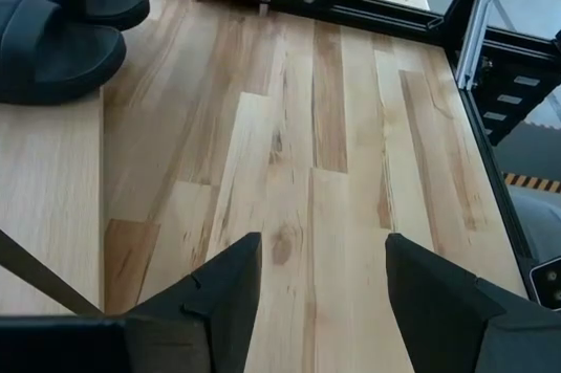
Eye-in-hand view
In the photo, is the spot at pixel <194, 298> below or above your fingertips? below
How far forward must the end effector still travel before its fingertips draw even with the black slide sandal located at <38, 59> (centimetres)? 21.3 centimetres
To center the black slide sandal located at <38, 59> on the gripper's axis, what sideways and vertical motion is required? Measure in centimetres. left: 23.4 centimetres and up: 6.4 centimetres
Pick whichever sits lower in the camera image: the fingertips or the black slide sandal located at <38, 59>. the fingertips
